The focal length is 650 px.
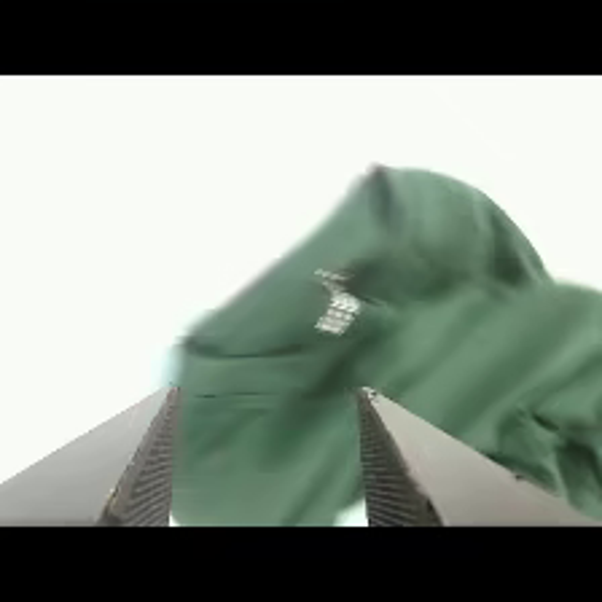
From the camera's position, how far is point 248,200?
0.34 metres

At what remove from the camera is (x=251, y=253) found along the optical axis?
0.34 metres

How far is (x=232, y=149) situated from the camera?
33.2 cm

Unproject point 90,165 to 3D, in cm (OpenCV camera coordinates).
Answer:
(-8.7, -6.7, 29.5)

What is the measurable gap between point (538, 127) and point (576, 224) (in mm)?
83

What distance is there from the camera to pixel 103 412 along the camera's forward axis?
12.35 inches

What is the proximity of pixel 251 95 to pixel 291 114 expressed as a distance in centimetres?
2.6

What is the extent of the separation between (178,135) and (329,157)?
90 mm

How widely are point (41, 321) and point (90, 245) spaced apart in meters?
0.04

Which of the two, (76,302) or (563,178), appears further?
(563,178)

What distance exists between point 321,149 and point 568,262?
0.774ft

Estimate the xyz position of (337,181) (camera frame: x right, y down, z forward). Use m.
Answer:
(0.032, -0.074, 0.368)

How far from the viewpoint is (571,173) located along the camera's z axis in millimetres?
473

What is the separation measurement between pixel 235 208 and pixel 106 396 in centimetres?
11.5

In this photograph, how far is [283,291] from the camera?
1.128ft

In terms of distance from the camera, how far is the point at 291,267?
349 mm

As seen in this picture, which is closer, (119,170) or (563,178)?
(119,170)

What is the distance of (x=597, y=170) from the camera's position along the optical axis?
1.603ft

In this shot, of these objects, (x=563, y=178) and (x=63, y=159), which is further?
(x=563, y=178)

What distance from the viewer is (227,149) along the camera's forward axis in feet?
1.08

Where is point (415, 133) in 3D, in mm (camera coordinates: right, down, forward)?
(82, -109, 392)
